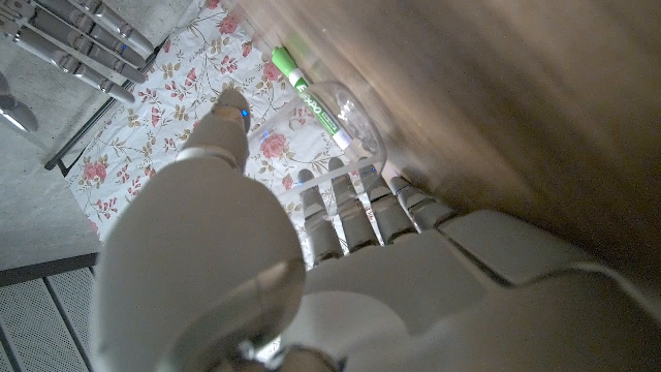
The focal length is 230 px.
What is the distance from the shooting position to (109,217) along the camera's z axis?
798mm

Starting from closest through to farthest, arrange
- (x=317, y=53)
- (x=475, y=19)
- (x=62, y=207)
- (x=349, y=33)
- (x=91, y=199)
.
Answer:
(x=475, y=19) → (x=349, y=33) → (x=317, y=53) → (x=91, y=199) → (x=62, y=207)

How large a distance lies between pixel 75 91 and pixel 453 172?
1.165 meters

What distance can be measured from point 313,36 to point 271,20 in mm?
107

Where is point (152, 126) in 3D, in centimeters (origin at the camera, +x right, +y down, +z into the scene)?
(-58.2, -20.3, 77.1)

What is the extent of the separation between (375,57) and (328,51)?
5.2cm

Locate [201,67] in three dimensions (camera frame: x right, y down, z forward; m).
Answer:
(-0.392, -0.362, 0.727)

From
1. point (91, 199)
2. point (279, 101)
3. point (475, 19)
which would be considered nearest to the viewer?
point (475, 19)

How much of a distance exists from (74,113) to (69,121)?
4.0 centimetres

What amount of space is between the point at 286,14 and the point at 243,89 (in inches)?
24.34

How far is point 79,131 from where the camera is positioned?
86.0 centimetres

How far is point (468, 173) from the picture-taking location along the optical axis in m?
0.084

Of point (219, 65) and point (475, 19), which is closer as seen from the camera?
point (475, 19)

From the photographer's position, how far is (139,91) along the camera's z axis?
766mm

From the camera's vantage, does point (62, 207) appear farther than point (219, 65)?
Yes

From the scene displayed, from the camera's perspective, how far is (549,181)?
2.05 inches

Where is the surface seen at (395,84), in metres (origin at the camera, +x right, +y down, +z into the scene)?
(0.026, -0.037, 0.086)

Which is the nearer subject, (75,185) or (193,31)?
(193,31)

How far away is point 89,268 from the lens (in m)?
1.386

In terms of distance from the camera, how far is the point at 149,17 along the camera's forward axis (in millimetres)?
727

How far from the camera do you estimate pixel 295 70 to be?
237 millimetres

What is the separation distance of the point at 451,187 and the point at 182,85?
2.878 feet

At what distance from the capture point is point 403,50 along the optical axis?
0.216 ft
